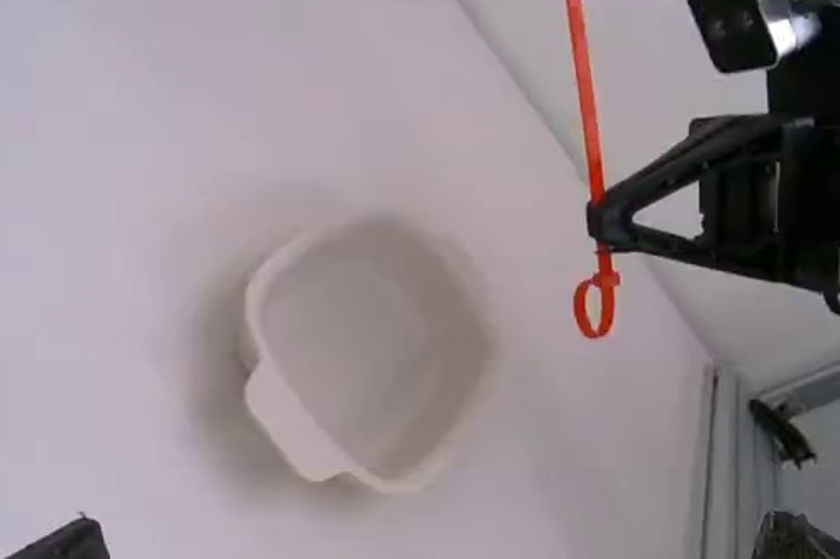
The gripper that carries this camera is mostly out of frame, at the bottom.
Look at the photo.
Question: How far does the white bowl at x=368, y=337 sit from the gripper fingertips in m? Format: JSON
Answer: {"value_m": 0.335}

